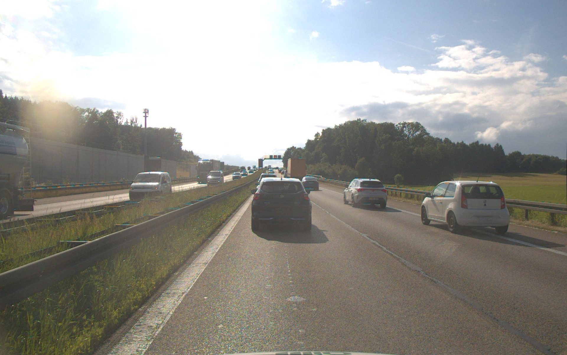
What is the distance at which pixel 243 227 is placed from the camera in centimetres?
1438

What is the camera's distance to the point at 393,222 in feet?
54.7

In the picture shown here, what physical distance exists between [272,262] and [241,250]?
164 cm

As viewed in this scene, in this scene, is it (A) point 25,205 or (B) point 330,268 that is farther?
(A) point 25,205

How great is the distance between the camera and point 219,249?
10.1 meters

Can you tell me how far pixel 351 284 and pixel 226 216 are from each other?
1053 centimetres

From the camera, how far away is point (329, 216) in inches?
730

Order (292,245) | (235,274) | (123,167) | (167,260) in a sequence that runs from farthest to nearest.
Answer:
(123,167)
(292,245)
(167,260)
(235,274)

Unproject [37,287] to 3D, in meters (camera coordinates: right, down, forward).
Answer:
(-2.26, 0.96, 4.30)

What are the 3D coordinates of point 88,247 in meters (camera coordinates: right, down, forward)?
(-2.26, 0.79, 5.40)

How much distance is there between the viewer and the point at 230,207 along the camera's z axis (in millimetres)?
19958

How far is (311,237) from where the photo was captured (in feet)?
39.9

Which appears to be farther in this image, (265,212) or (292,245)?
(265,212)

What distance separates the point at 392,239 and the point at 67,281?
28.2 ft

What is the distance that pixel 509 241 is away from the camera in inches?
470

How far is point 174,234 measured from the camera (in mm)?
9661

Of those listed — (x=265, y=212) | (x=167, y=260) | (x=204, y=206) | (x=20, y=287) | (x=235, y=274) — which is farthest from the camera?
(x=204, y=206)

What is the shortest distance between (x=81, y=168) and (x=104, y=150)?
28.8ft

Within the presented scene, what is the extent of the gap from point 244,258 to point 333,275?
215 cm

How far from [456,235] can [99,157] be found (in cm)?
6470

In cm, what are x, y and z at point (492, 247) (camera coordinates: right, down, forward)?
(464, 158, 1086)

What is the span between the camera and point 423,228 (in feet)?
48.8
